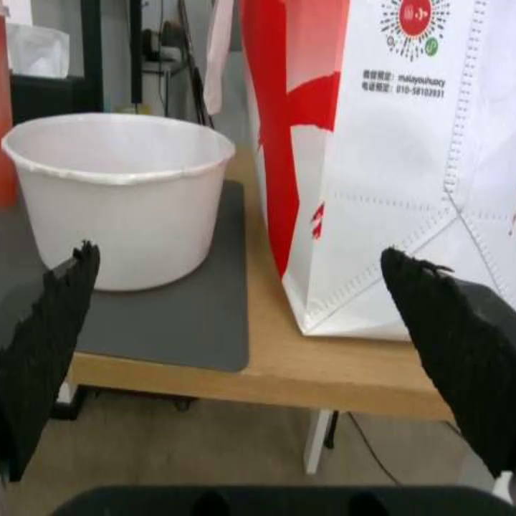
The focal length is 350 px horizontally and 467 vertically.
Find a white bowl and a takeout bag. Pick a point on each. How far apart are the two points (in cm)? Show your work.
White bowl: pixel (129, 183), depth ≈ 27.2 cm
Takeout bag: pixel (404, 115), depth ≈ 25.1 cm
Difference across the image ≈ 20.7 cm
Depth difference = 27.2 − 25.1 = 2.1 cm
Straight-line distance = √(difference across the image² + depth difference²) = √(20.7² + 2.1²) = 20.8 cm
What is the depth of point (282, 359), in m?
0.291
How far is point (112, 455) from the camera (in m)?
1.115
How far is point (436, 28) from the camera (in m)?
0.238
